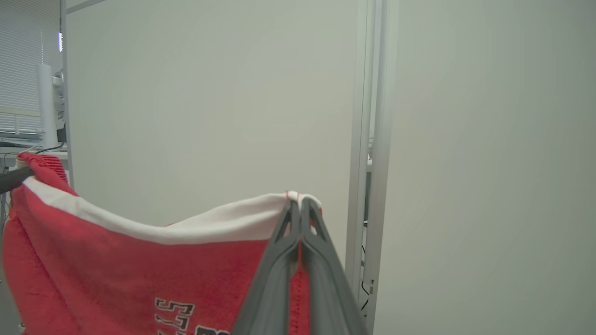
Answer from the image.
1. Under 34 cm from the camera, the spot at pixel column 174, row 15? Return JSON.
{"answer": false}
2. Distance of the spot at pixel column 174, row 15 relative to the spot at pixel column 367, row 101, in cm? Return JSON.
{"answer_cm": 50.1}
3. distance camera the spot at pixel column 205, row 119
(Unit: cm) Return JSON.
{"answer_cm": 58.5}
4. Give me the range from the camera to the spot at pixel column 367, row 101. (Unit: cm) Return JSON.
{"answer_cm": 46.8}
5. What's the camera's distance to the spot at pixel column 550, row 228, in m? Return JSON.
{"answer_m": 0.383}
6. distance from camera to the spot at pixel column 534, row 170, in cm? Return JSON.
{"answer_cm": 38.7}
